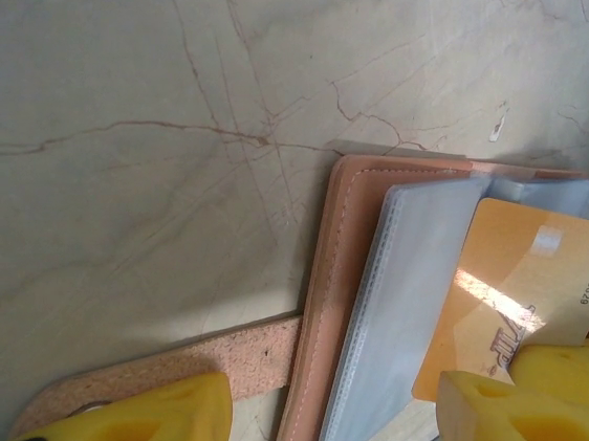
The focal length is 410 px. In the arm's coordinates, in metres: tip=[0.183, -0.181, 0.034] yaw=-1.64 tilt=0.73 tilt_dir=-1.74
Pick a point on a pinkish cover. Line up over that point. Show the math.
Pinkish cover: at (333, 301)
Spot straight below the gripper: (282, 348)
Error right in the image ≈ 0.013 m
Error up in the image ≈ 0.012 m
Image right, in the arm's axes = (cos(yaw), sin(yaw)) = (cos(-1.64), sin(-1.64)) = (-0.069, -0.998)
Image up, in the arm's axes = (-sin(yaw), cos(yaw)) = (0.998, -0.069)
Move = error right × image right + error up × image up = 0.013 × (-0.069, -0.998) + 0.012 × (0.998, -0.069) = (0.011, -0.014) m
Goal = tip + move = (0.183, -0.181) + (0.011, -0.014) = (0.194, -0.195) m
Distance to move = √(0.011² + (-0.014)²) = 0.018 m
Lined up to begin with (within 0.02 m)? 0.018 < 0.02, so yes
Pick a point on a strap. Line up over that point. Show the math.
Strap: at (158, 374)
Spot straight below the gripper: (282, 348)
Error right in the image ≈ -0.029 m
Error up in the image ≈ 0.012 m (measured in the arm's xy plane; from this camera angle, the point appears below the landing spot)
Image right, in the arm's axes = (cos(yaw), sin(yaw)) = (cos(-1.64), sin(-1.64)) = (-0.069, -0.998)
Image up, in the arm's axes = (-sin(yaw), cos(yaw)) = (0.998, -0.069)
Move = error right × image right + error up × image up = -0.029 × (-0.069, -0.998) + 0.012 × (0.998, -0.069) = (0.014, 0.028) m
Goal = tip + move = (0.183, -0.181) + (0.014, 0.028) = (0.197, -0.153) m
Distance to move = √(0.014² + 0.028²) = 0.031 m
Lined up to begin with (within 0.02 m)? 0.031 ≥ 0.02, so no
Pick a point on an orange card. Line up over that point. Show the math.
Orange card: at (524, 289)
Spot straight below the gripper: (282, 348)
Error right in the image ≈ 0.086 m
Error up in the image ≈ -0.010 m (measured in the arm's xy plane; from this camera angle, the point appears above the landing spot)
Image right, in the arm's axes = (cos(yaw), sin(yaw)) = (cos(-1.64), sin(-1.64)) = (-0.069, -0.998)
Image up, in the arm's axes = (-sin(yaw), cos(yaw)) = (0.998, -0.069)
Move = error right × image right + error up × image up = 0.086 × (-0.069, -0.998) + (-0.010) × (0.998, -0.069) = (-0.016, -0.085) m
Goal = tip + move = (0.183, -0.181) + (-0.016, -0.085) = (0.167, -0.266) m
Distance to move = √((-0.016)² + (-0.085)²) = 0.086 m
Lined up to begin with (within 0.02 m)? 0.086 ≥ 0.02, so no
